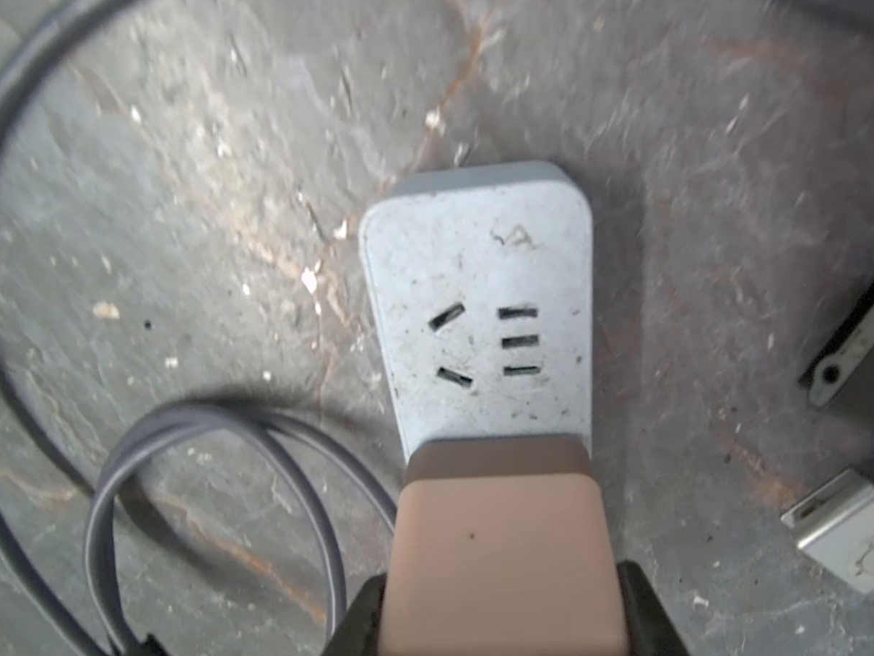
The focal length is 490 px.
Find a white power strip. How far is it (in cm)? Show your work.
Position in the image: (479, 238)
Edges: (374, 315), (591, 305)
Size in pixels = sqrt((591 - 374)^2 + (315 - 305)^2) = 217 px
Actual size ≈ 4.3 cm
Distance = focal length * actual size / size in pixels = 490 * 4.3 / 217 = 9.7 cm
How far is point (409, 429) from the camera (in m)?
0.107
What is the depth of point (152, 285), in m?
0.123
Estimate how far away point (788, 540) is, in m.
0.169
